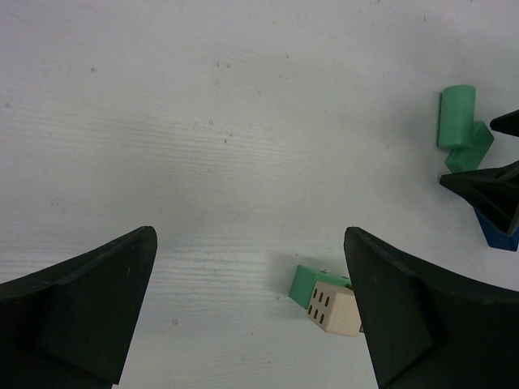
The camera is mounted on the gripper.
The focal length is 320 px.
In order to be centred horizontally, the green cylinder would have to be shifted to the left.
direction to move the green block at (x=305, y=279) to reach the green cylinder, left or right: right
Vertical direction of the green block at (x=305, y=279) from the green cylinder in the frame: down
